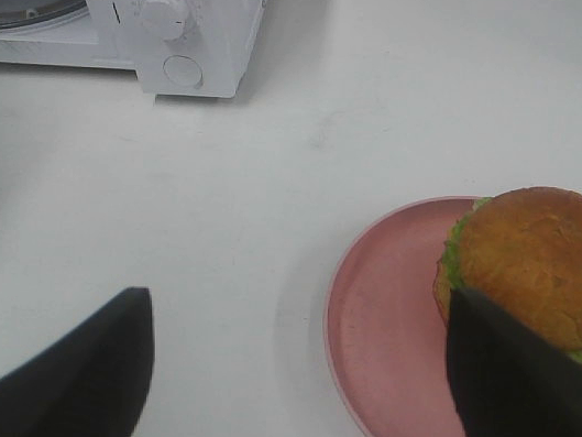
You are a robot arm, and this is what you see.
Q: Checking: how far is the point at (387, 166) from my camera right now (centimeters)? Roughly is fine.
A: approximately 48 centimeters
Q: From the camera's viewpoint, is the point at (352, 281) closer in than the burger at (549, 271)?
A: no
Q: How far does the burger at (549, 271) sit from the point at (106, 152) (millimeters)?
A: approximately 384 millimeters
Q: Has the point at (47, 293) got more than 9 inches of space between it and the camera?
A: yes
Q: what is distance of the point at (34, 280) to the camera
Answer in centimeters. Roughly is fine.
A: approximately 42 centimeters
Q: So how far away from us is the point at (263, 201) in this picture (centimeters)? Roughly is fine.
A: approximately 46 centimeters
